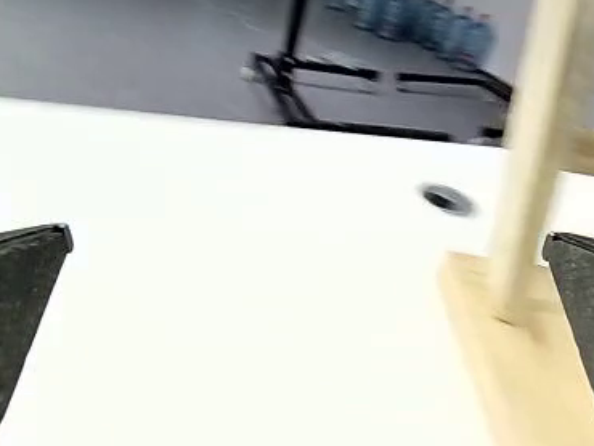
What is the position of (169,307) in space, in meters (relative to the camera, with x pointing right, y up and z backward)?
(-0.070, -0.046, -0.276)

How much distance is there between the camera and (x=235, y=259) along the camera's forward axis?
0.322 metres

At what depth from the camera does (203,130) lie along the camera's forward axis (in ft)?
1.513

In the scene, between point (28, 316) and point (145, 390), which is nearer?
point (28, 316)

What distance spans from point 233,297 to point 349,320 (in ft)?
0.232

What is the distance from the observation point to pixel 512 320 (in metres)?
0.290

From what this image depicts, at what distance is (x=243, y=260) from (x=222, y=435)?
12.2 centimetres

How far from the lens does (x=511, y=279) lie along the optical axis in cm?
27.2

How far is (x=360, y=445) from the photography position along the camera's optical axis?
230 mm

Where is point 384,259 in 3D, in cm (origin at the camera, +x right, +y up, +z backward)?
(6.5, -2.7, -35.8)

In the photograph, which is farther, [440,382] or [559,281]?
[440,382]

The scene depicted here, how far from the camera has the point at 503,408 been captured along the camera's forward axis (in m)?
0.243

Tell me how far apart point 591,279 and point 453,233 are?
33.9 centimetres

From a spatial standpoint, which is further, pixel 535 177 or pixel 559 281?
pixel 535 177

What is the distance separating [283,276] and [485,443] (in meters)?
0.147

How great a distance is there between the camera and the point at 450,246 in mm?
393

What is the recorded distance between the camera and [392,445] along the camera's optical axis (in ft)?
0.764

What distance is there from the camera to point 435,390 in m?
0.265

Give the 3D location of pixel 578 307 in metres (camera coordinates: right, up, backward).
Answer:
(0.051, -0.015, -0.086)

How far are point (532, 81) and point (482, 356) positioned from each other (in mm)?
149
